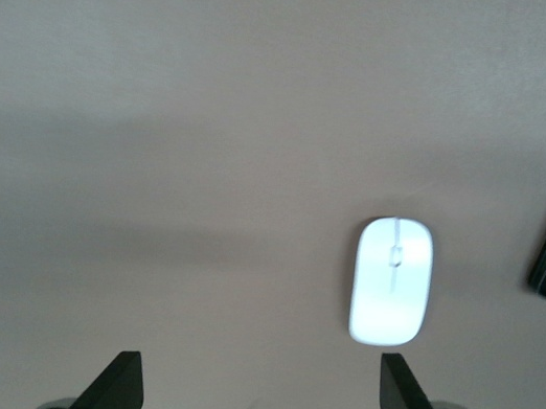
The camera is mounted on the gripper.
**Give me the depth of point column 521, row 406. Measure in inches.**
Roughly 13.7 in from the viewpoint.

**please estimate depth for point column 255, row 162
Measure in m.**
The depth is 0.320 m.

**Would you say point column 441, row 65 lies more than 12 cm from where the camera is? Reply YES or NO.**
YES

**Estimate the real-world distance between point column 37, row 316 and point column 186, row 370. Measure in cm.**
It's about 14.5 cm.

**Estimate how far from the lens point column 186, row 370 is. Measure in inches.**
14.6 in, roughly.

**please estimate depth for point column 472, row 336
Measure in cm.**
I'd estimate 33.8 cm.

